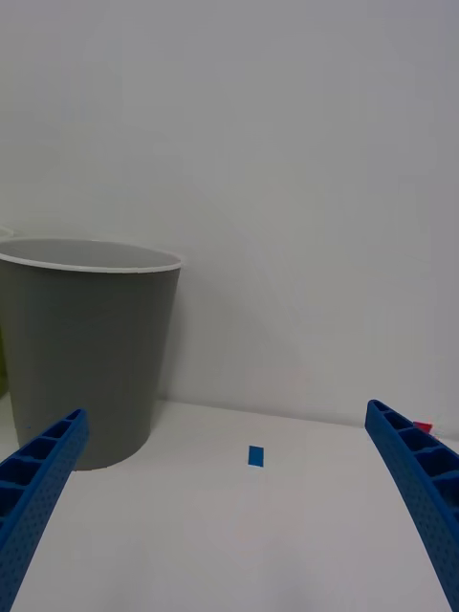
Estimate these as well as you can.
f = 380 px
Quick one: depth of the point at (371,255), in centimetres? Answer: The point at (371,255) sits about 50.4 centimetres away.
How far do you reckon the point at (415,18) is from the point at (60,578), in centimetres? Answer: 66.3 centimetres or so.
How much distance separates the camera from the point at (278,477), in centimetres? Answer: The point at (278,477) sits about 44.2 centimetres away.
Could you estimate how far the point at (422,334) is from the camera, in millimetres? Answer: 533 millimetres.
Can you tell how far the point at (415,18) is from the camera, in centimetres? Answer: 42.9 centimetres.
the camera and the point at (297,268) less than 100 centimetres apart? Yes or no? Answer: yes
